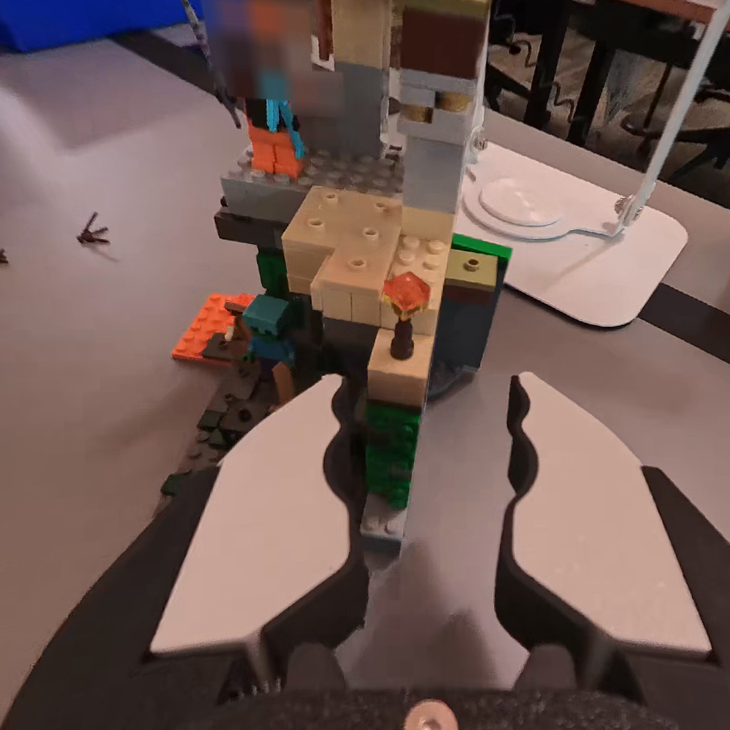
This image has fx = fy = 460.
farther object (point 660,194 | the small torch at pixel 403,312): point 660,194
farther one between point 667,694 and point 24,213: point 24,213
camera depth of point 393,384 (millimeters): 126
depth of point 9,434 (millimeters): 219
